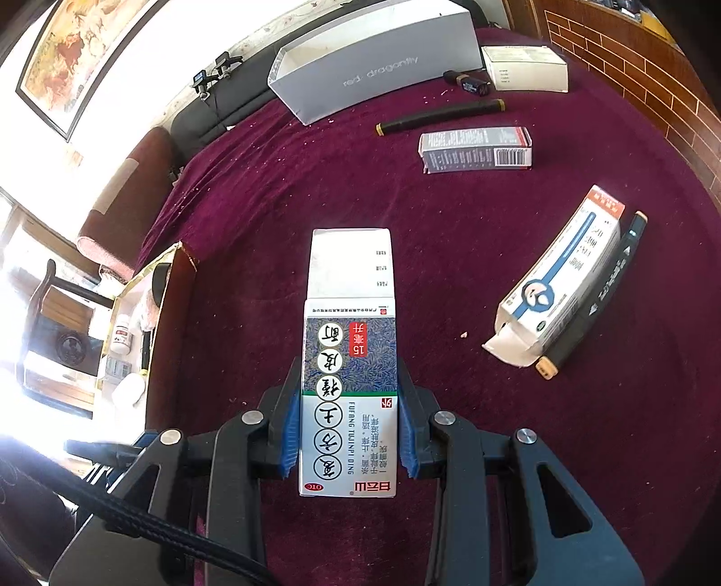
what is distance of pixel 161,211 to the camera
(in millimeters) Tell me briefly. The camera is separated from pixel 161,211 by 526 mm.
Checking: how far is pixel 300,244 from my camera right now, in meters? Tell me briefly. Relative to the camera, pixel 300,244 sits at a depth of 0.244 m.
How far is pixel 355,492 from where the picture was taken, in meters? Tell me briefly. The camera sees pixel 355,492 at a depth of 0.076 m.
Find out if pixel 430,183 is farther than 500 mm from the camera No
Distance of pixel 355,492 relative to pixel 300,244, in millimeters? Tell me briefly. Measured in 3D, the distance from pixel 300,244 to pixel 355,492 is 206 mm.
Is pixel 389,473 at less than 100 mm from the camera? Yes
